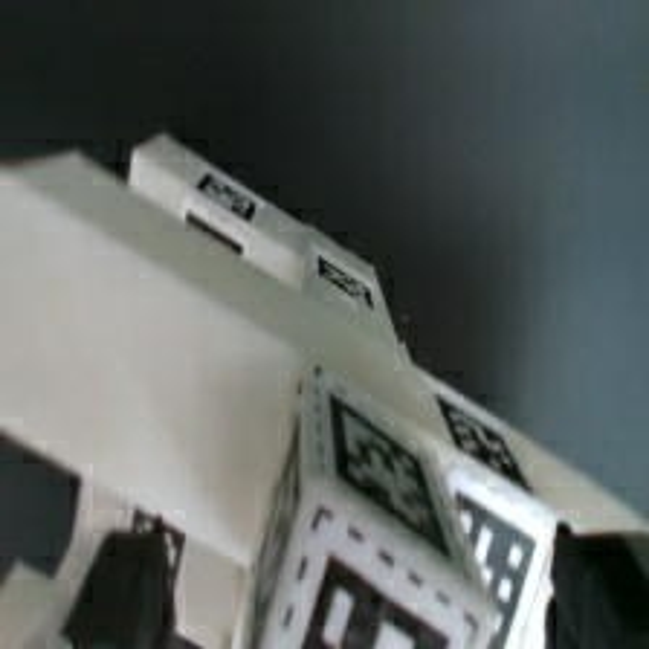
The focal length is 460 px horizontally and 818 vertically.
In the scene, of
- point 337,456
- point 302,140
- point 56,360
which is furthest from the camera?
point 302,140

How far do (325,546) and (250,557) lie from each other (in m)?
0.038

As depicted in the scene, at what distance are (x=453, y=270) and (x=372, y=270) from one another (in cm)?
3.5

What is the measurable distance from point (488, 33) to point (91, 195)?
149mm

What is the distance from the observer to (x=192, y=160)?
0.581 feet

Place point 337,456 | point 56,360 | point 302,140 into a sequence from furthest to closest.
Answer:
1. point 302,140
2. point 56,360
3. point 337,456

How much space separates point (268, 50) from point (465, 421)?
116 millimetres

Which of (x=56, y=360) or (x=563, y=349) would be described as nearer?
(x=56, y=360)

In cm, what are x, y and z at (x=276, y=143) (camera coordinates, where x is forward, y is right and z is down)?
(18.4, -2.1, -4.0)

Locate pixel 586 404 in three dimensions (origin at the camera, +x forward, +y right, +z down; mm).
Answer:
(204, 114, 21)

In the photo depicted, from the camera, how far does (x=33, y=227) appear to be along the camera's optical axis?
0.087 meters

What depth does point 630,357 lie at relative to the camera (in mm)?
202

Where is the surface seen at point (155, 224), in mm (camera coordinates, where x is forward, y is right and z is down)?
(103, -39, -12)

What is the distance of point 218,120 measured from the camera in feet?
0.599

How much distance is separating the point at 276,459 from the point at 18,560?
18.0 cm

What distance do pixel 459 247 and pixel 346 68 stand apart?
0.206 feet

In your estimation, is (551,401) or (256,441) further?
(551,401)

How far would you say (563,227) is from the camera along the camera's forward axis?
193 mm

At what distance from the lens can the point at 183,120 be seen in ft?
0.597

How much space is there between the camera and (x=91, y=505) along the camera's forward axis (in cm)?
15.9

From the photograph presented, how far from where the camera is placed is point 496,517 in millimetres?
98

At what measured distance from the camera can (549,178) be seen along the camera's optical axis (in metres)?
0.190
